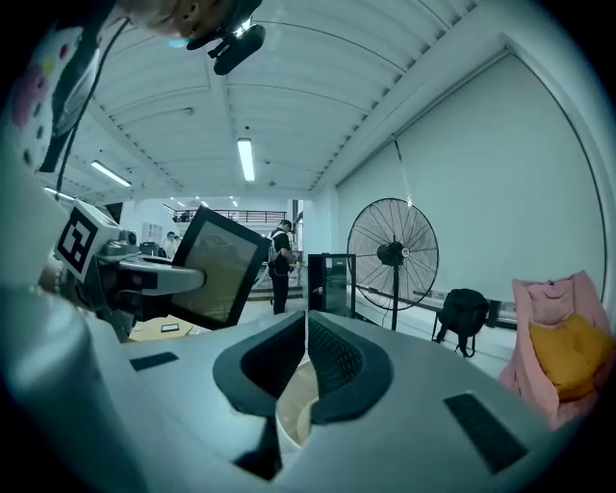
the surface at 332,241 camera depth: 305 cm
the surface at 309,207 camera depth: 425 cm
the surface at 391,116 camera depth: 127 cm
